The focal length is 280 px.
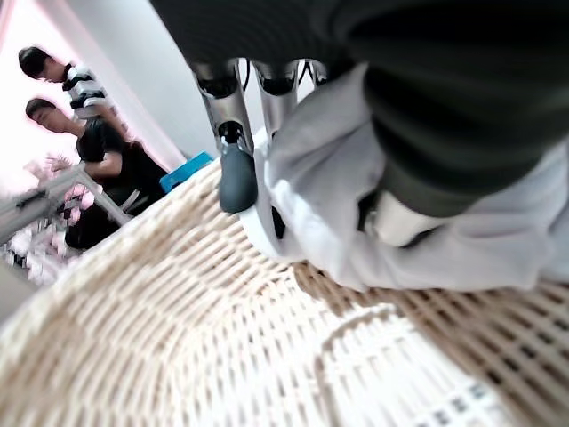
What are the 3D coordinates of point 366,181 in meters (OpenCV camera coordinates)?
(0.025, -0.015, 0.091)

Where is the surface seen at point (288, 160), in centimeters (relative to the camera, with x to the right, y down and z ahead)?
(-0.1, -2.6, 10.5)

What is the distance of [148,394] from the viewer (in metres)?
0.16

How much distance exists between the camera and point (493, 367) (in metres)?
0.09

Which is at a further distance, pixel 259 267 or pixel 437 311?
pixel 259 267

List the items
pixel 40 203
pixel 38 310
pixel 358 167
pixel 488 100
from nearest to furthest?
pixel 488 100, pixel 358 167, pixel 38 310, pixel 40 203

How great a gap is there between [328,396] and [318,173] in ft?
0.30

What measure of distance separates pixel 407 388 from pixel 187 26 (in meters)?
0.13

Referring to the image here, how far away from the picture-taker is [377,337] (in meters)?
0.12

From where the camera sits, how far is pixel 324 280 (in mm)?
164

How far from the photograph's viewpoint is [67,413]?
0.14 metres

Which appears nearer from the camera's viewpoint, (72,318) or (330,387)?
(330,387)

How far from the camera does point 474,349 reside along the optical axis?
3.99 inches

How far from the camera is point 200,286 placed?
18.8 centimetres

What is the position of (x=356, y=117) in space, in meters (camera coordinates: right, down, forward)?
(0.020, -0.034, 0.086)

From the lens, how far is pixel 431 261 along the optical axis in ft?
0.35

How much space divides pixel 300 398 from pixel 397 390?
4.2 centimetres

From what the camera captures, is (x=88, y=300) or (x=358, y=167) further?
(x=88, y=300)

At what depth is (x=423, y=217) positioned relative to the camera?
3.14 inches

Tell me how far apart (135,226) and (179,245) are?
0.03 m

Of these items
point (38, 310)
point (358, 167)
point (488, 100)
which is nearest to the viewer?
point (488, 100)

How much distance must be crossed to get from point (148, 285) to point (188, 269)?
2.6 centimetres

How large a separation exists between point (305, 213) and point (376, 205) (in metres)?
0.03
